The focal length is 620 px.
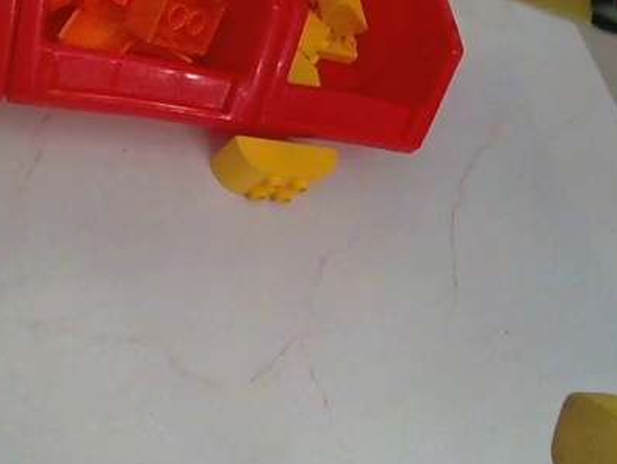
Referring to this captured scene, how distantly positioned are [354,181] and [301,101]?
0.08 m

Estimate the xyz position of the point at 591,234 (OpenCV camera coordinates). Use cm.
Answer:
(22.5, 0.1, 52.3)

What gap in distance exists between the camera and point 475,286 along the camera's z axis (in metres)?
0.42

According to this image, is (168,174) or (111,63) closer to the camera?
(111,63)

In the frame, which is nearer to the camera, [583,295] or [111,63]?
[111,63]

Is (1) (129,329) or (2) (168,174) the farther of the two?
(2) (168,174)

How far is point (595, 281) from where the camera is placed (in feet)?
1.66

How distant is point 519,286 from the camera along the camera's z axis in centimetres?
45.1

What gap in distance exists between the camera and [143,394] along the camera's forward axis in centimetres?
27.4

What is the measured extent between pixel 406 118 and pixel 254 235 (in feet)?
0.39

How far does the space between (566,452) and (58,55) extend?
236mm

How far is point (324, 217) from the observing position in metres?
0.37

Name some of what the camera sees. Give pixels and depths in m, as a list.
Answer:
- yellow arch (271, 168): 0.314 m

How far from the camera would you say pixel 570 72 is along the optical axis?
1.954ft

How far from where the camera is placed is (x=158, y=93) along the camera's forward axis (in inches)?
11.17

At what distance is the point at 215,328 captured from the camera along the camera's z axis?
0.999 ft

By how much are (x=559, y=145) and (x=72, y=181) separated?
41.7cm

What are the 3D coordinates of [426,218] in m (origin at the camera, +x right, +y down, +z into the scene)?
(0.077, -0.009, 0.418)
